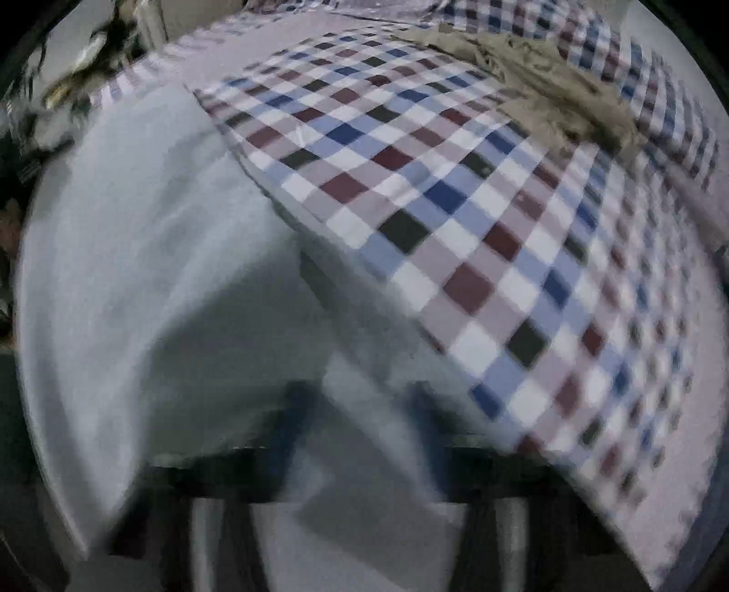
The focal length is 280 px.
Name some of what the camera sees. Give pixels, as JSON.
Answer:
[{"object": "crumpled tan garment", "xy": [560, 100]}]

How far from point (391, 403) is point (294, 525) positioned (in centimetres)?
9.2

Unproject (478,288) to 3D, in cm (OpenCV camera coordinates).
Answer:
(7.5, -1.7, 16.6)

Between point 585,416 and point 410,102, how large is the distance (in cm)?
32.5

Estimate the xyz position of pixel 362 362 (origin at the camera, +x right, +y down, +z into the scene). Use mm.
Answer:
(2, 24, 146)

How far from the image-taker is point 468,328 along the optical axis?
159mm

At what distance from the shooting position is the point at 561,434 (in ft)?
0.480

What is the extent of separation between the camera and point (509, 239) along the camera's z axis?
177mm

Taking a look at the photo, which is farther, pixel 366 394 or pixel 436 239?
pixel 436 239

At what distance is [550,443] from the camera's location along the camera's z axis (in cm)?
14.5

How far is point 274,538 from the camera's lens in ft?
0.396

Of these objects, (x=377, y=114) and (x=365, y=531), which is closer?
(x=365, y=531)

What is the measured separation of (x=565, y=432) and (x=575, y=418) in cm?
1.3

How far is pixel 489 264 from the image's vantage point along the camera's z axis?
0.171 meters

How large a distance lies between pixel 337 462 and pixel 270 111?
1.013 feet

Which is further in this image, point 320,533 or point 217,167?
point 217,167

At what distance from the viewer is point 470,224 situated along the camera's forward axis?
0.588 ft

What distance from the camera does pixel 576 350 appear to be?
0.516 feet
